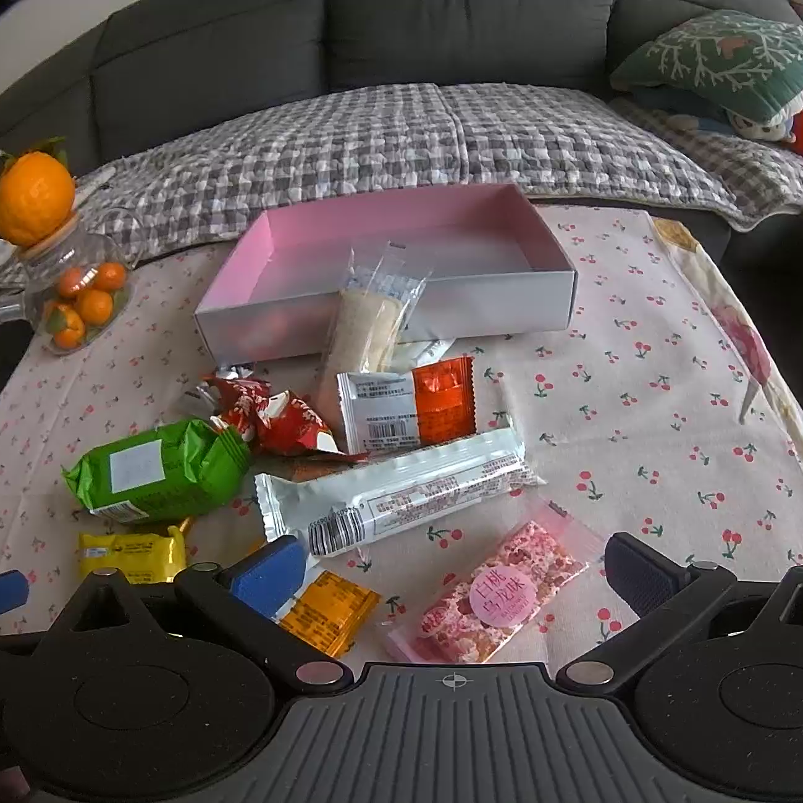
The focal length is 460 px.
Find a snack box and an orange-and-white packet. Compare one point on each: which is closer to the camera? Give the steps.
Snack box: pixel (494, 230), depth ≈ 41.7 cm
Orange-and-white packet: pixel (425, 405), depth ≈ 25.1 cm
Compare the depths: 25.1 < 41.7
Answer: orange-and-white packet
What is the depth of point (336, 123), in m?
0.512
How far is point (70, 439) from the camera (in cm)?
28.7
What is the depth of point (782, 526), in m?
0.216
